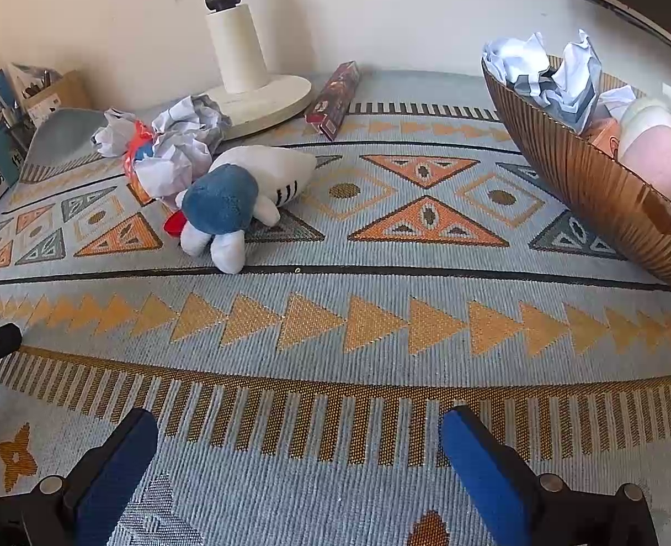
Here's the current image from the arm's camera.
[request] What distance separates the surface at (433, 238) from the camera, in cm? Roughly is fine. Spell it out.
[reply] seventeen centimetres
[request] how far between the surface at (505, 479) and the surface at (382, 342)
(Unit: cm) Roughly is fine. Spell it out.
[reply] eight centimetres
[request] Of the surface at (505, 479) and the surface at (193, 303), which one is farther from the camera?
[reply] the surface at (193, 303)
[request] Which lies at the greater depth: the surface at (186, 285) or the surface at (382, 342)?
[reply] the surface at (186, 285)
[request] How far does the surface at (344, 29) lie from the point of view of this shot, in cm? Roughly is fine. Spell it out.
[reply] thirty-two centimetres
